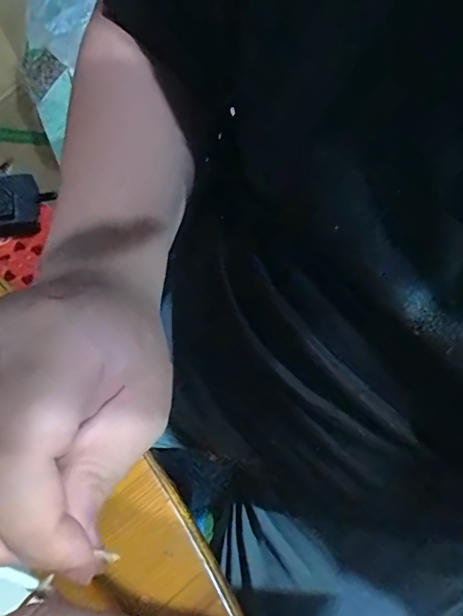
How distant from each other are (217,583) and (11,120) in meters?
0.762

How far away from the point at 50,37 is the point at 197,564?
647 millimetres

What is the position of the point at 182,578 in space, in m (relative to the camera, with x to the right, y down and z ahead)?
(-0.028, 0.153, 0.265)

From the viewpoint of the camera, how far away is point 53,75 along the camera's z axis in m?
1.267

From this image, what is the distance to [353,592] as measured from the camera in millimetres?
394

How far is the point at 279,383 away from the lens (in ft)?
1.046

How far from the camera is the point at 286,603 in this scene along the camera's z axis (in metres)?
0.408

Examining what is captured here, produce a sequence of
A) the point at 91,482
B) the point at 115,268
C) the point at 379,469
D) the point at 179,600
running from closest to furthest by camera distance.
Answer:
the point at 91,482 → the point at 115,268 → the point at 179,600 → the point at 379,469

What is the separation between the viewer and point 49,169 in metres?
0.886

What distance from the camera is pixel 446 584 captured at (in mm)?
392

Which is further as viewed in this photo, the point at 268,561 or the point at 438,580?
the point at 268,561

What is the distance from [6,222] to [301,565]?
0.513 meters

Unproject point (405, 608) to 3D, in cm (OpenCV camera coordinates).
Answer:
(13.6, 23.9, 38.8)

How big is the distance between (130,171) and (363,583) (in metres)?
0.364

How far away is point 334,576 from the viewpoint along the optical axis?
1.324 feet

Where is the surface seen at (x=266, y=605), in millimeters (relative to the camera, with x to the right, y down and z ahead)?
(30, 259, 414)

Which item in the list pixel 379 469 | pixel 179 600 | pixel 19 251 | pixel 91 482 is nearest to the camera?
pixel 91 482

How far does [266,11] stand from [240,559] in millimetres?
445

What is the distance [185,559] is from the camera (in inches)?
10.60

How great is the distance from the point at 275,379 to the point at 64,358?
0.193 meters

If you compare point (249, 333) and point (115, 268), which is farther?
point (249, 333)

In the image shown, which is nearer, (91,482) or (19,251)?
(91,482)

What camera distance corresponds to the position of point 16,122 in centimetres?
78.3
